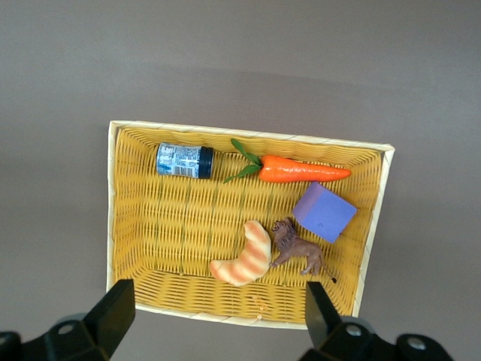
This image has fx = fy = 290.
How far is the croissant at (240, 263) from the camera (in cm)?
47.4
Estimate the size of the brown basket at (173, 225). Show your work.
Actual size ~ 37.9 cm
Edges: (109, 215), (372, 239)
Apparent size = sqrt((372 - 109)**2 + (239 - 215)**2) = 264 px
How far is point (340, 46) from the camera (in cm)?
42.8
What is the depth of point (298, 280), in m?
0.488
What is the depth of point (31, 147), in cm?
46.3
